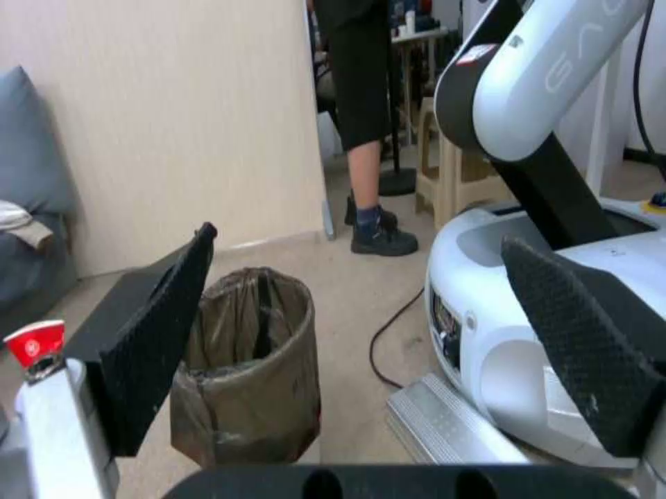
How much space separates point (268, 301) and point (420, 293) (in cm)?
53.0

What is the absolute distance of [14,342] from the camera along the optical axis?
0.981 metres

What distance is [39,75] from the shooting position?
1.357 meters

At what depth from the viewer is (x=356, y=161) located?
4.349 ft

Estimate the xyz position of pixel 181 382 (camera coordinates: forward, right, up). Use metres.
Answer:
(0.462, -0.212, -0.137)

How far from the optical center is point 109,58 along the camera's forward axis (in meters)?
1.368

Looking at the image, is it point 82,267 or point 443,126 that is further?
point 82,267

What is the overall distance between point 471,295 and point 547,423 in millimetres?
191

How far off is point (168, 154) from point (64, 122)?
16.85 inches

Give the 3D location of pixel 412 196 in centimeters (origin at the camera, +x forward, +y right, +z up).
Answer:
(186.7, 42.6, 22.1)

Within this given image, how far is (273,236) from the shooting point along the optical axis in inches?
63.61

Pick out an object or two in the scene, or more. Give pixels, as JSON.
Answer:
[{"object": "trash can", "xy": [248, 364]}]

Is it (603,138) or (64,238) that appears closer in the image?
(603,138)

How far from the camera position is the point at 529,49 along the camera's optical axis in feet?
1.612

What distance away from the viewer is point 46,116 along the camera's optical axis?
138.5 cm

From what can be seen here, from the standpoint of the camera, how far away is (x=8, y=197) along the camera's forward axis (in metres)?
1.281

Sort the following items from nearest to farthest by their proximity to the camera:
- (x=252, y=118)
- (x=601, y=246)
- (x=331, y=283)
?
(x=601, y=246), (x=331, y=283), (x=252, y=118)

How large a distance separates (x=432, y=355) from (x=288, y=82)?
3.505 feet
